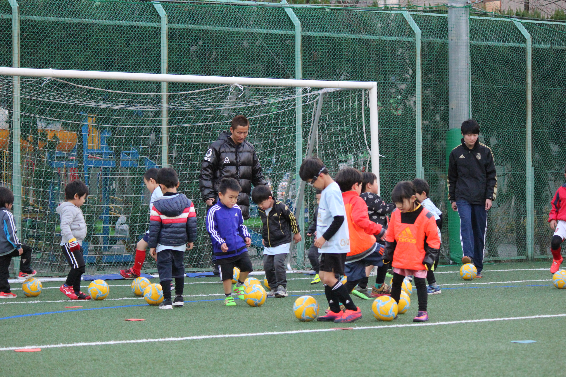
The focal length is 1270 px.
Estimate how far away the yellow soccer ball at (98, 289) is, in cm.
1453.9
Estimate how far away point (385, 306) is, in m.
10.930
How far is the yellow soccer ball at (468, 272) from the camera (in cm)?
1746.9
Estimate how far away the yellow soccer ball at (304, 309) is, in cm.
1105.5
